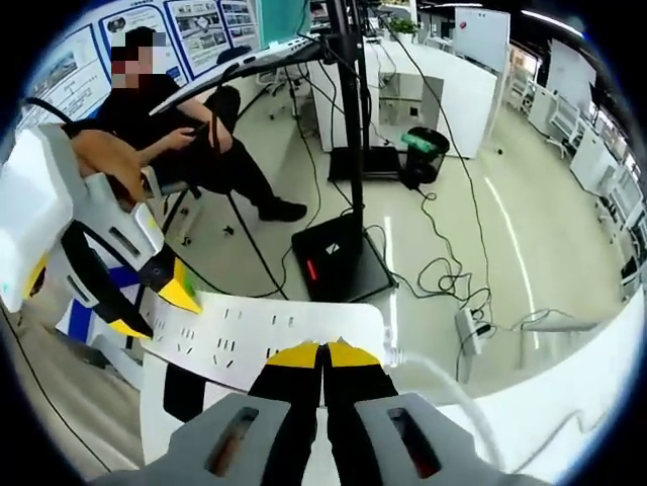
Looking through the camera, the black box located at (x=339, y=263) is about 94 cm away.
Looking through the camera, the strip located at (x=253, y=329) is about 14 cm away.
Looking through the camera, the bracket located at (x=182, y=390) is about 12 cm away.
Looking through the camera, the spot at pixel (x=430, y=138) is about 104 cm away.
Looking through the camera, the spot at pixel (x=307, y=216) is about 119 cm away.
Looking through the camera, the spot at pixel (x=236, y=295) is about 100 cm away.
